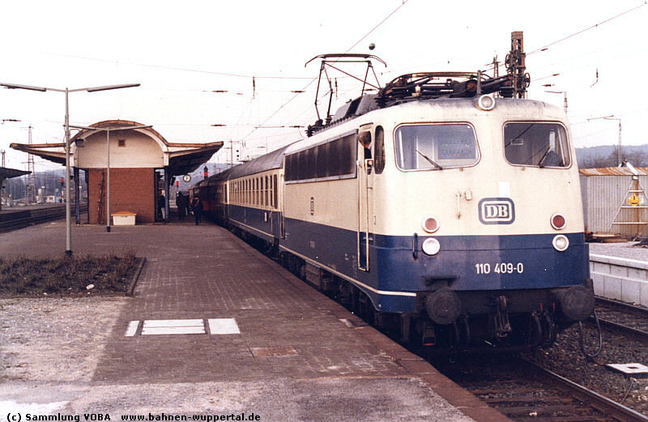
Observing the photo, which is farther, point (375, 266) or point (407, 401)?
point (375, 266)

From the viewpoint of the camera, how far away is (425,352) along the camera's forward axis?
8727mm

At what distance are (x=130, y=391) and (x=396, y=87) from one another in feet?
16.8

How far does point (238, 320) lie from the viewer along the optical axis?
32.9ft

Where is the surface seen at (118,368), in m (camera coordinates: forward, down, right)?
(7.09, 1.60, -2.08)

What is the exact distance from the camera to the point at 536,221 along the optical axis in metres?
8.07

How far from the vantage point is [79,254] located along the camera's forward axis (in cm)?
1959

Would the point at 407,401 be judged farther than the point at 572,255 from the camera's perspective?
No

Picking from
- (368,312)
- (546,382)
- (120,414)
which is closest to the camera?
(120,414)

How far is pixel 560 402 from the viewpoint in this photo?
7168 mm

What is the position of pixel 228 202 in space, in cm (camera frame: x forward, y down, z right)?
(3303, -38, -448)

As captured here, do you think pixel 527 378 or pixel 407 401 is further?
pixel 527 378

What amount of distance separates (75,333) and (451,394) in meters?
5.05

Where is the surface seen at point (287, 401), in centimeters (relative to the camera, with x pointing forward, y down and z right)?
(601, 163, -32)

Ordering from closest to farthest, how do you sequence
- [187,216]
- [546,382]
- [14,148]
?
[546,382]
[14,148]
[187,216]

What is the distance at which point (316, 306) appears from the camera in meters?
11.3

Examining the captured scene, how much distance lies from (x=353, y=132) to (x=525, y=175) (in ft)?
8.02

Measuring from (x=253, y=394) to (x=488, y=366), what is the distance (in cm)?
370

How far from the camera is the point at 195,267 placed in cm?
1689

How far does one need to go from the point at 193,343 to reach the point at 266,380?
79.6 inches

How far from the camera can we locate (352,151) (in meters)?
9.49

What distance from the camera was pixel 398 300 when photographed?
7.97 m

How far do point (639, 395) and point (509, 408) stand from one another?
1.68 m
